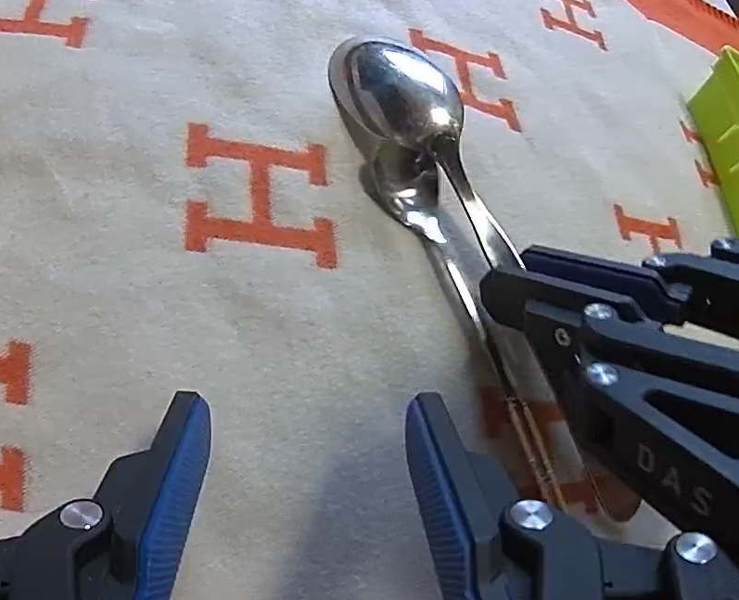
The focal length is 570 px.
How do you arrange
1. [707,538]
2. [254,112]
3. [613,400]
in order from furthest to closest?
[254,112], [613,400], [707,538]

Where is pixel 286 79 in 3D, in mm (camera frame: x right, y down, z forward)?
(-27, -74, 181)

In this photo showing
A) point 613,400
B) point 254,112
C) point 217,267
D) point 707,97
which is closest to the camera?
point 613,400

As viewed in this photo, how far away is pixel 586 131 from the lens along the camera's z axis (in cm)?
23.0

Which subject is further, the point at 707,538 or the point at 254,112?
the point at 254,112

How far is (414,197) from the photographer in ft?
0.584

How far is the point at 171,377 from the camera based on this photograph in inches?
5.30

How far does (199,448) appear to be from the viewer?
11.2 cm

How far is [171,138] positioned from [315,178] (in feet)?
0.150

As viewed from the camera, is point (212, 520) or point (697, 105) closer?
point (212, 520)

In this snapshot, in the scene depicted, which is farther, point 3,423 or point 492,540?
point 3,423

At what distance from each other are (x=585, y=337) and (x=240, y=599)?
10.1 centimetres

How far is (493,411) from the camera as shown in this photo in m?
0.165

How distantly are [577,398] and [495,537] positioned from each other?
43 mm

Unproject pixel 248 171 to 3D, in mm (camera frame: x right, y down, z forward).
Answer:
(-35, -38, 163)

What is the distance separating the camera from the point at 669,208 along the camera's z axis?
236 millimetres

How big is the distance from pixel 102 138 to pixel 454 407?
129 millimetres

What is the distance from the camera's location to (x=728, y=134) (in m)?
0.257

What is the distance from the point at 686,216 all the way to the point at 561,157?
3.10 inches

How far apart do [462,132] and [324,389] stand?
0.358ft

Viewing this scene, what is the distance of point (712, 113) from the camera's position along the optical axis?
0.876 feet

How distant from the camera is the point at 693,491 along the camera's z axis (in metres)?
0.082

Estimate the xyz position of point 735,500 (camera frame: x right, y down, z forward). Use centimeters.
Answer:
(5.8, 3.2, 7.2)
